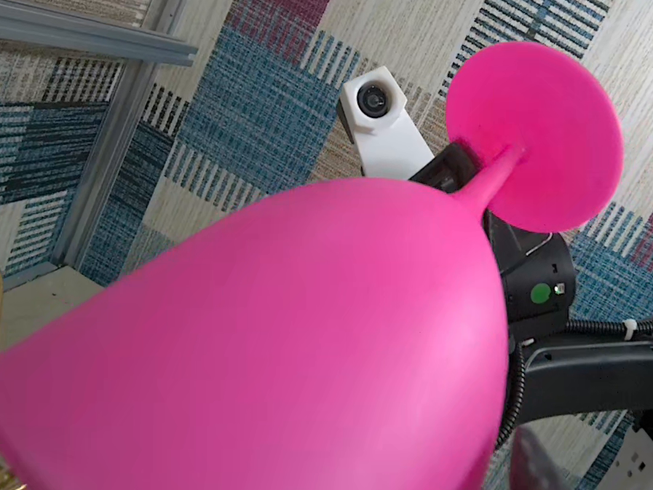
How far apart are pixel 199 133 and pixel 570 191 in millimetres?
722

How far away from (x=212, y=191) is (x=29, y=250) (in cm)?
27.1

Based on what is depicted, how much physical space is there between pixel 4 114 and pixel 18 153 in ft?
0.225

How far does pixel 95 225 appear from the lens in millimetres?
901

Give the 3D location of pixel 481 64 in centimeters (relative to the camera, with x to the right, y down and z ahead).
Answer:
(5.7, -6.3, 16.9)

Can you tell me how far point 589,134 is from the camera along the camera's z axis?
0.480 feet

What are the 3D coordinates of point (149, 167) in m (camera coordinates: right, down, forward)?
(-0.276, -0.124, 0.849)

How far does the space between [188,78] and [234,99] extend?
0.252 ft

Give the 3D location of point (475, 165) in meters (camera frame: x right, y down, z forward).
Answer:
(0.063, -0.031, 0.196)

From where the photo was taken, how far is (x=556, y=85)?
5.83 inches

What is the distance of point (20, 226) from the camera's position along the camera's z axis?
0.795 meters

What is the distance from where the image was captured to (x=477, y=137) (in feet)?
0.617

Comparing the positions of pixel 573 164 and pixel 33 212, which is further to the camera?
pixel 33 212

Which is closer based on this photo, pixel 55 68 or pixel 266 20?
pixel 55 68

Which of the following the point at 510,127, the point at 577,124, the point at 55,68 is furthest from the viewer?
the point at 55,68

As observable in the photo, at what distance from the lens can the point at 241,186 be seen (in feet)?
2.676

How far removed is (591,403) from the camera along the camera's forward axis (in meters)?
0.364

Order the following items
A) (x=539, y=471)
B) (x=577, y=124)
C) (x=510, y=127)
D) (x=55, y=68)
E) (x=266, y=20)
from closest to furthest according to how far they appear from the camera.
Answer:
1. (x=539, y=471)
2. (x=577, y=124)
3. (x=510, y=127)
4. (x=55, y=68)
5. (x=266, y=20)

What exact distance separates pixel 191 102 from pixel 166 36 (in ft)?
0.384

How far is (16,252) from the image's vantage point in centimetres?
82.0

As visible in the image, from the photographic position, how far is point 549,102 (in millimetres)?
152

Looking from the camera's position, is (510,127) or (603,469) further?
(603,469)

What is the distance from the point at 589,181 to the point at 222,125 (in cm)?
70.6
